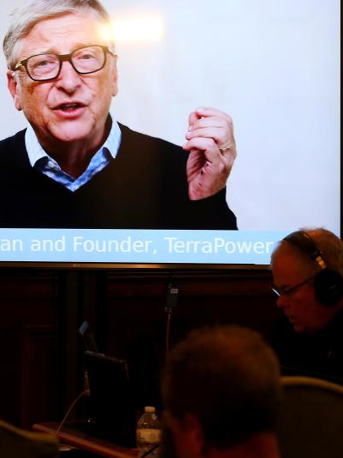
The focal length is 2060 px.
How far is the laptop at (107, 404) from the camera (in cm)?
682.4
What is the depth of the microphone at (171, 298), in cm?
903.1
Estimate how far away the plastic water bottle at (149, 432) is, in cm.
645.7
